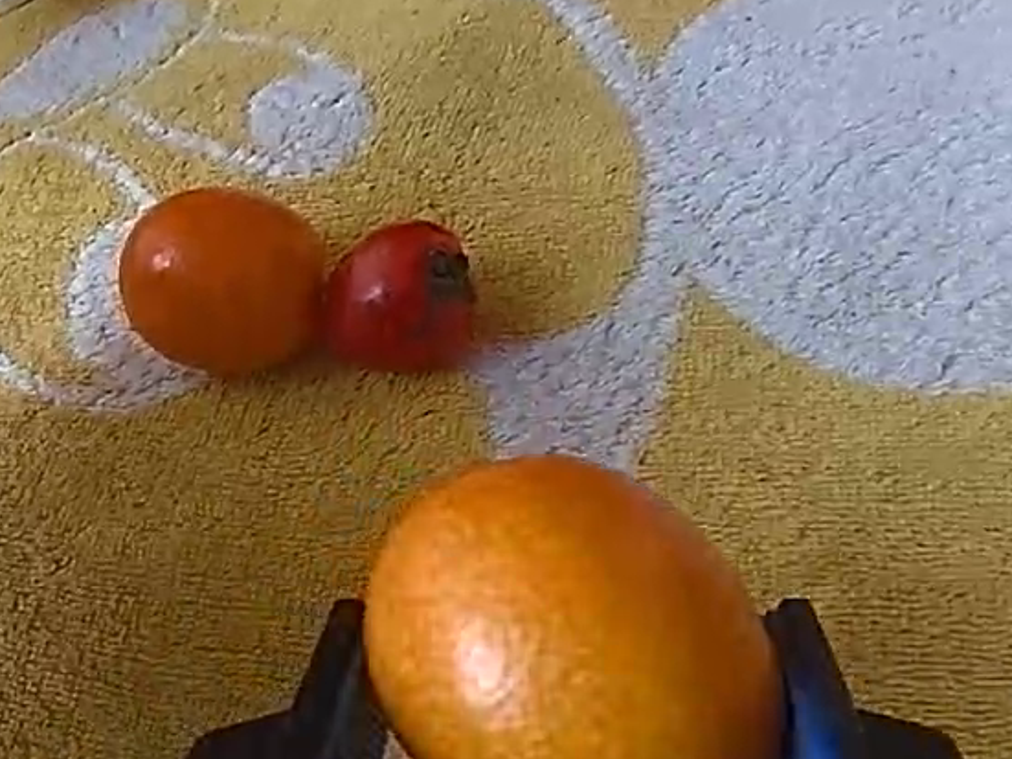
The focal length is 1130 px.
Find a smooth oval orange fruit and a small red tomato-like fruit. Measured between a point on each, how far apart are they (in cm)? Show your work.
Smooth oval orange fruit: at (570, 658), depth ≈ 9.8 cm
Small red tomato-like fruit: at (395, 302), depth ≈ 20.4 cm
Offset across the image ≈ 4.8 cm
Depth offset = 20.4 − 9.8 = 10.6 cm
Distance = √(offset across the image² + depth offset²) = √(4.8² + 10.6²) = 11.6 cm
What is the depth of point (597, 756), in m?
0.097
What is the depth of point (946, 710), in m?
0.161
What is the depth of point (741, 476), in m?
0.194
